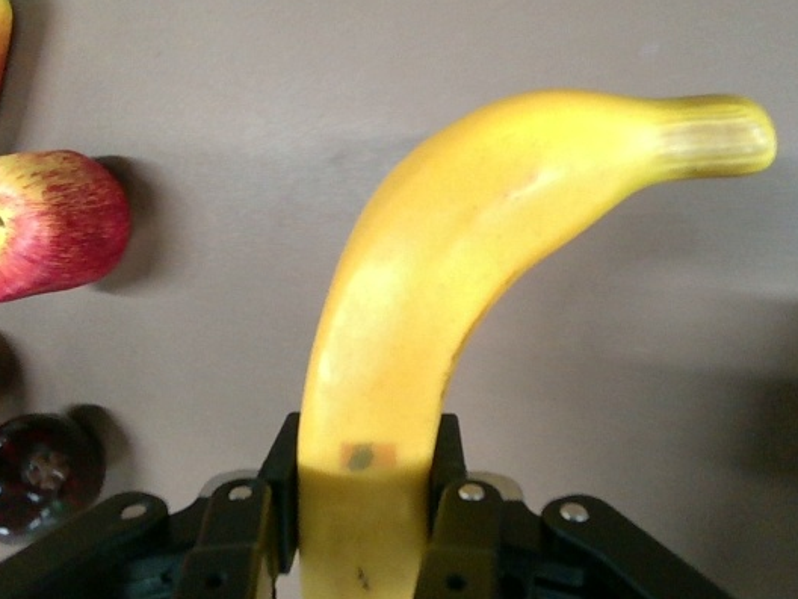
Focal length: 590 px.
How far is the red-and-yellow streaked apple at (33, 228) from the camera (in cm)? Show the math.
Real span ≈ 6.0 cm
Edge pixels: (19, 154), (46, 290)
Apparent span = √((46 − 19)² + (290 − 154)²) = 139 px
Distance = focal length × real span / apparent span = 590 × 6.0 / 139 = 25.5 cm
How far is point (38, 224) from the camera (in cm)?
24.4
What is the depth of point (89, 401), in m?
0.32
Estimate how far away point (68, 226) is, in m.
0.25
